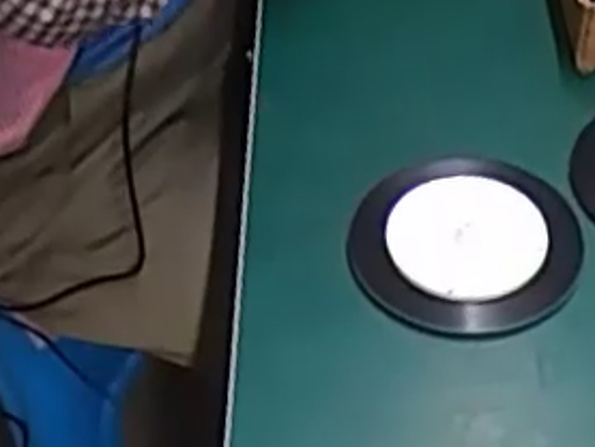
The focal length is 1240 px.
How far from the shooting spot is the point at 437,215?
0.554 meters

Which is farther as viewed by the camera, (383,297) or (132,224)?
(132,224)

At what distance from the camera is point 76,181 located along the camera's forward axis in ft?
2.627

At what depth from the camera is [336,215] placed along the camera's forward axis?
58.5cm

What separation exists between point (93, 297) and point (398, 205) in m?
0.337

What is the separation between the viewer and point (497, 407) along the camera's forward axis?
50.1 centimetres

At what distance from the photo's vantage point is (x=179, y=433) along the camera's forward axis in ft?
3.182

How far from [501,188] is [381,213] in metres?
0.055

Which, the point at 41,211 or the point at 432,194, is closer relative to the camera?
the point at 432,194

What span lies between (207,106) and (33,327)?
0.199m

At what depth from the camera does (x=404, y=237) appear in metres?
0.552

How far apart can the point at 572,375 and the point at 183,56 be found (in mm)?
433

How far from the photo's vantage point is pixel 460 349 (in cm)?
52.5

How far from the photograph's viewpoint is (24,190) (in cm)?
81.1

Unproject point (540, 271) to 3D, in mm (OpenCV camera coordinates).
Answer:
(105, 21, 542)

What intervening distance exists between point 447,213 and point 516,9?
16.4cm

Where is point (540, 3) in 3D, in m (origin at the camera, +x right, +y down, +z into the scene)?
(0.125, -0.114, 0.659)

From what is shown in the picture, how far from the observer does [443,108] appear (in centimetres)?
66.4

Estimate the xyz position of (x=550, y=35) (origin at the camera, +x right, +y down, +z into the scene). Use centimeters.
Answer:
(12.9, -9.5, 64.6)
